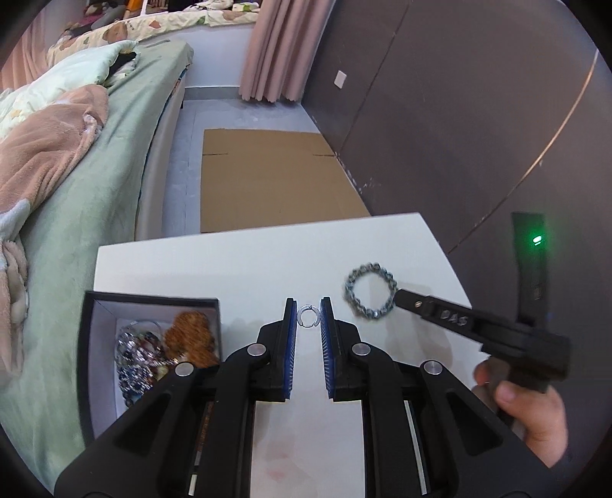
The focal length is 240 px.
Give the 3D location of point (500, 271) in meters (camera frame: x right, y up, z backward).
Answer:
(0.542, -0.070, -0.489)

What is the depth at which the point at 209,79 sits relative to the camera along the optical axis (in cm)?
117.2

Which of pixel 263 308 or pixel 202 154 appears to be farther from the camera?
pixel 202 154

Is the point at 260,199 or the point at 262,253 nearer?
the point at 262,253

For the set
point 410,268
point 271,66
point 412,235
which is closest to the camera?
point 410,268

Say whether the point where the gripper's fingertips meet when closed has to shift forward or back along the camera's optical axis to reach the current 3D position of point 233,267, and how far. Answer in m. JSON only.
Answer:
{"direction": "forward", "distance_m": 0.090}

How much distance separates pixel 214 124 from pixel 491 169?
1302 mm

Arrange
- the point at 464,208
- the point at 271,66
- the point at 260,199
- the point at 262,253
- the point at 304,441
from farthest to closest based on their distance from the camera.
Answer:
the point at 271,66
the point at 260,199
the point at 464,208
the point at 262,253
the point at 304,441

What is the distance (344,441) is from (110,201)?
0.394 m

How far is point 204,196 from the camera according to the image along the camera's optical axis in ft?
2.715

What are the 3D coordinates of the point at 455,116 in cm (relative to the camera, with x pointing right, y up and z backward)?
(46.6, 40.4, -54.4)

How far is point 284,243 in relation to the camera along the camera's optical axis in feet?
0.830

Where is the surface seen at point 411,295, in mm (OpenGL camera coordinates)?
(99, -47, -203)

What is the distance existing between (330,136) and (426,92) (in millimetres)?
684

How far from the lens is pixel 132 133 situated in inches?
12.62

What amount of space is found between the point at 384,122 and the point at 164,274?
37.71 inches

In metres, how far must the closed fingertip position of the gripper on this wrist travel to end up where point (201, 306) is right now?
0.068

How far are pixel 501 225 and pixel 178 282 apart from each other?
0.717m

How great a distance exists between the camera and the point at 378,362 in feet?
0.213

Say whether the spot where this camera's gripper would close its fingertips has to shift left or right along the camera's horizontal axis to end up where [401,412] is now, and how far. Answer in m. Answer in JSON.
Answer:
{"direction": "right", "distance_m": 0.024}

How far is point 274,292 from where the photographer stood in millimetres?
220

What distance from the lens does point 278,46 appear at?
102.1 cm

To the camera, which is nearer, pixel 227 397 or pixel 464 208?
pixel 227 397

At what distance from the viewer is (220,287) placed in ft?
0.676

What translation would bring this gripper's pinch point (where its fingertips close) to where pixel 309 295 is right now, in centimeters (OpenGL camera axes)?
(0.3, -1.3, -9.8)

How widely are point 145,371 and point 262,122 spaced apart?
4.560 ft

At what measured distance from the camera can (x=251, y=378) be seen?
0.064 metres
